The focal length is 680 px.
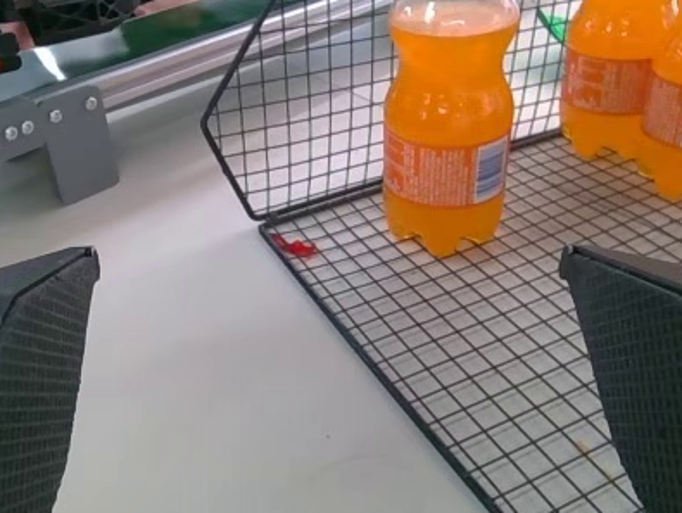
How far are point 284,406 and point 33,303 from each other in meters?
0.210

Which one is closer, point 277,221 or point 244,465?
point 244,465

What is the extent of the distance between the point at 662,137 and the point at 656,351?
330 mm

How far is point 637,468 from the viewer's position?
88 mm

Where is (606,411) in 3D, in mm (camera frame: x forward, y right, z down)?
(95, 35, 20)

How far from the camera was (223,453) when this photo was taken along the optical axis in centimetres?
25.9

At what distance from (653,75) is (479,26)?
0.433 feet

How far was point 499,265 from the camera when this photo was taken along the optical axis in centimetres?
35.2

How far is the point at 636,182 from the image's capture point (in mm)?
410

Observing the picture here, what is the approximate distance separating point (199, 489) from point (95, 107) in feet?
0.834

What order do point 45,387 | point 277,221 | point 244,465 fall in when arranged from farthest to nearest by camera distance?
point 277,221 → point 244,465 → point 45,387

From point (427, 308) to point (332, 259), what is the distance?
0.195 feet

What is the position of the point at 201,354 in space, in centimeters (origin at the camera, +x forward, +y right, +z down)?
(30.2, -6.2, 4.4)

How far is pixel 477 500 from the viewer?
24.4cm

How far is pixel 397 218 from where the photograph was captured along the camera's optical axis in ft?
1.165

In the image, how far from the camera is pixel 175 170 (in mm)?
447

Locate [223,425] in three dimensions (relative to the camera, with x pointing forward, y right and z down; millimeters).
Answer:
(270, -47, 67)

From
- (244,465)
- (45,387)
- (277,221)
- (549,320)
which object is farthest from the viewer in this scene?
(277,221)

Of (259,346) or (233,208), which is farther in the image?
(233,208)

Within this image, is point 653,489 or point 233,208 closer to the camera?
point 653,489

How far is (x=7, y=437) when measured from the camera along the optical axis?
0.216ft

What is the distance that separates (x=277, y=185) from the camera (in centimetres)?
38.2
